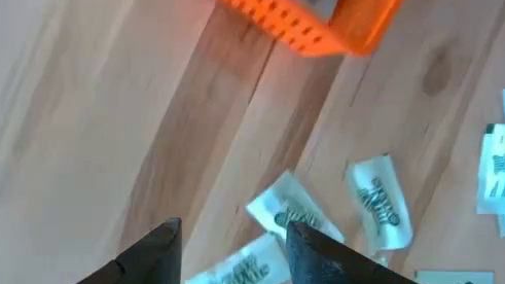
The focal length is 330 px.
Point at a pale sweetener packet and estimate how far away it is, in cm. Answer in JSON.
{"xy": [372, 181], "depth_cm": 21.7}
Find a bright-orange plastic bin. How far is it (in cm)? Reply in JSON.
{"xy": [345, 39], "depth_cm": 15.3}
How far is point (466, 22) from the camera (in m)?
0.225
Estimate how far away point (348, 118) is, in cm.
21.5
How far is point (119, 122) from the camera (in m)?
0.196
